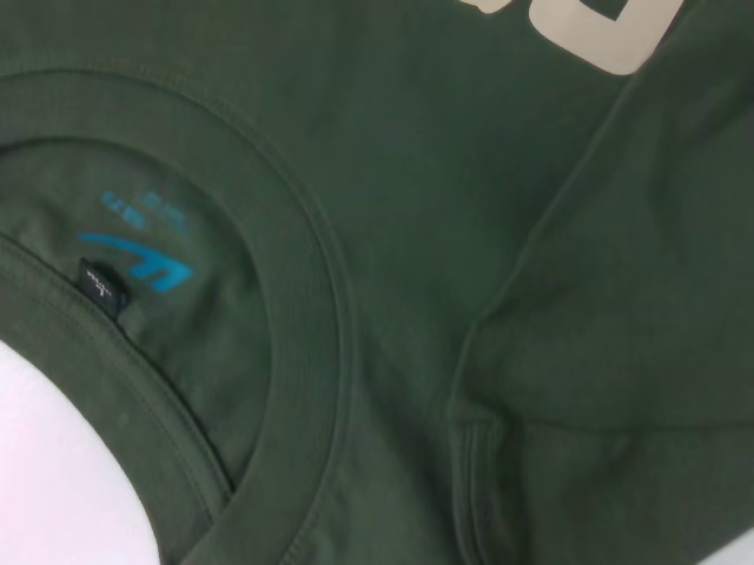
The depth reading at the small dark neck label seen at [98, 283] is 21.4 centimetres.
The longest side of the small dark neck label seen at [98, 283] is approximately 1.9 centimetres.
